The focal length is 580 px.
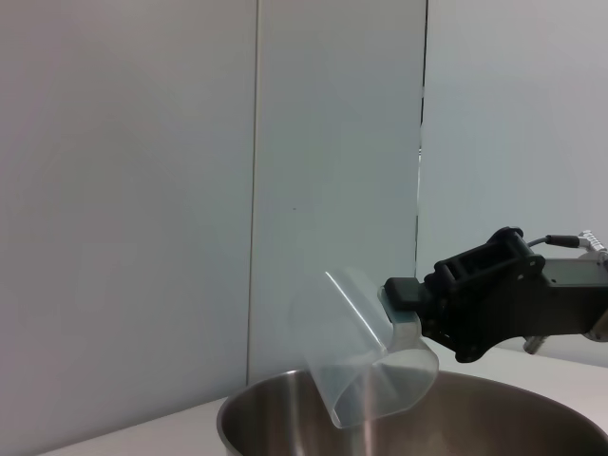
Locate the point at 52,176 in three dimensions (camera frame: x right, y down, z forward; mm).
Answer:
(-200, -44, 477)

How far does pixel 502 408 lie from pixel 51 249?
0.37 m

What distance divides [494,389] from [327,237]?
0.39 meters

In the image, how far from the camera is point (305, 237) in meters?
0.73

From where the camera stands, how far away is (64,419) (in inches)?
19.60

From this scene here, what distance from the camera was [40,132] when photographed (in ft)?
1.53

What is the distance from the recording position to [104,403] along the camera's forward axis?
0.53 meters

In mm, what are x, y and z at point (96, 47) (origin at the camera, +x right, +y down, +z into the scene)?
(-171, -156, 498)

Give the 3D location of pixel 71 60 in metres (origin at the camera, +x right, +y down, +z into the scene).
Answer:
(-0.186, -0.140, 0.481)

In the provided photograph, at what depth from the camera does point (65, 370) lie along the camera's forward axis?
0.50 m

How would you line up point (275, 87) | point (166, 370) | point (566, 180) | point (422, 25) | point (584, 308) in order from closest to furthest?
point (584, 308) < point (166, 370) < point (275, 87) < point (566, 180) < point (422, 25)

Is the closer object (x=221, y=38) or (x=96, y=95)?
(x=96, y=95)

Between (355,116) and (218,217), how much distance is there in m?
0.28

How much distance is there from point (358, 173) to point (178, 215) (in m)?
0.32

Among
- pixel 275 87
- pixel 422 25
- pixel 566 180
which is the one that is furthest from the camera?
pixel 422 25

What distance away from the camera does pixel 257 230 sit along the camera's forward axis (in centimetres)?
66.4

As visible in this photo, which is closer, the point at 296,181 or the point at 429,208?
the point at 296,181

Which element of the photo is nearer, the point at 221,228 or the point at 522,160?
the point at 221,228

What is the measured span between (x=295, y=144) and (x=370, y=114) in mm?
167

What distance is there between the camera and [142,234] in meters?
0.55

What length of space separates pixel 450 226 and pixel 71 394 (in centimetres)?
61.9

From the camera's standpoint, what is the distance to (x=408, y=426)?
420 mm

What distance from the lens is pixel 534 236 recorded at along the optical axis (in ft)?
2.75
